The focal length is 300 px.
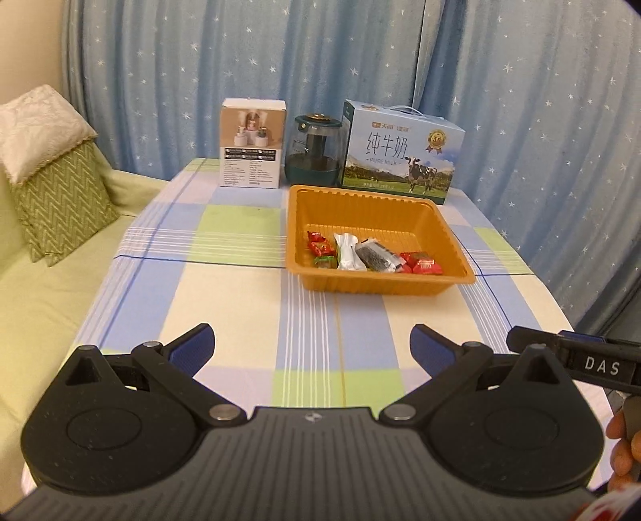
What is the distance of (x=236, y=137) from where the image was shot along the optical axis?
22.92 inches

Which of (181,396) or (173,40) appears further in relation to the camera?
(173,40)

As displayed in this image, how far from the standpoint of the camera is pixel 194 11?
703 millimetres

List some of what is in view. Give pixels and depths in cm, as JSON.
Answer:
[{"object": "small white box", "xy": [252, 144], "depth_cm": 59.6}, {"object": "dark jar", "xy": [315, 152], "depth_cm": 61.9}, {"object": "orange tray", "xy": [433, 224], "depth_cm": 50.9}, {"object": "milk carton box", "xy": [400, 154], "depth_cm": 63.1}, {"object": "dark packet", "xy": [376, 256], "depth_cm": 45.0}, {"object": "white packet", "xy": [349, 252], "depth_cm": 45.8}]

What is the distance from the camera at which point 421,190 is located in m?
0.686

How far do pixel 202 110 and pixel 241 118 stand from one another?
50.3cm

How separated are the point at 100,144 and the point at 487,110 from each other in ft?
5.144

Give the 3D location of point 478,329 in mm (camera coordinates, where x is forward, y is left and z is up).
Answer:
(396, -252, -115)

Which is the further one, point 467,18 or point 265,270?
point 467,18

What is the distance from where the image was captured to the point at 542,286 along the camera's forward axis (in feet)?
1.615

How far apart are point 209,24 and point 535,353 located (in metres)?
1.117

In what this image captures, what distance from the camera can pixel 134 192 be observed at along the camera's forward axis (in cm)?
103.2

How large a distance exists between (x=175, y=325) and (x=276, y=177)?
0.409 metres

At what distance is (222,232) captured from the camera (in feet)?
1.659

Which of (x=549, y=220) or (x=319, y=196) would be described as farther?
(x=549, y=220)

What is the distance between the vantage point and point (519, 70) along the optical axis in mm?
600

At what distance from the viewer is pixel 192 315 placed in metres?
0.361

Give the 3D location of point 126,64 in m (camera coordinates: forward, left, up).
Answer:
(0.846, 0.743, 0.755)
